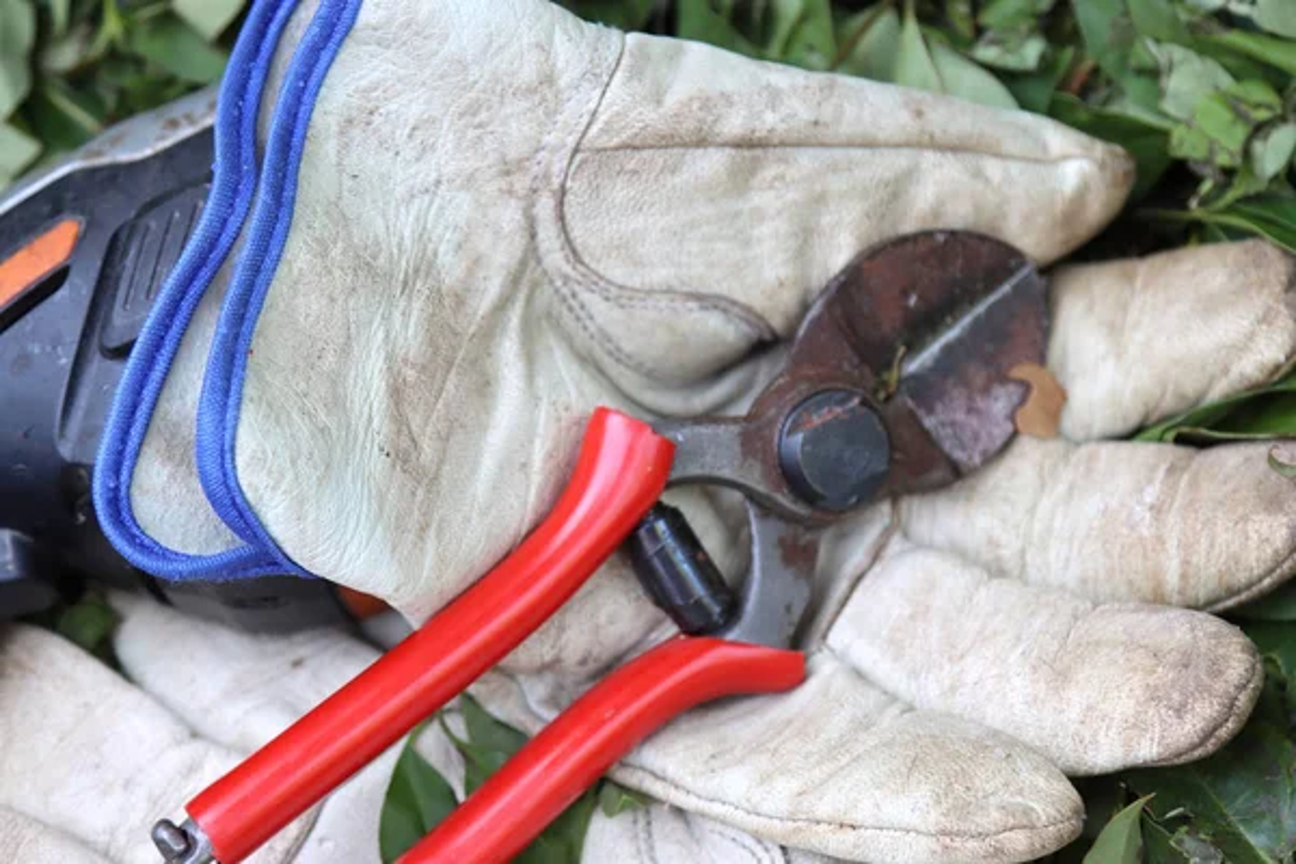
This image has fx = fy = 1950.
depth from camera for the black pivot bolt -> Approximately 0.322 meters.
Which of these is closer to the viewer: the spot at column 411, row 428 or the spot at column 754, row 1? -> The spot at column 411, row 428.
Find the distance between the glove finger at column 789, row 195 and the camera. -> Approximately 0.334 meters.
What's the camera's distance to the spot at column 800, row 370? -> Approximately 0.329 meters.
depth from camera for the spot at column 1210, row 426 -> Approximately 0.344 meters.
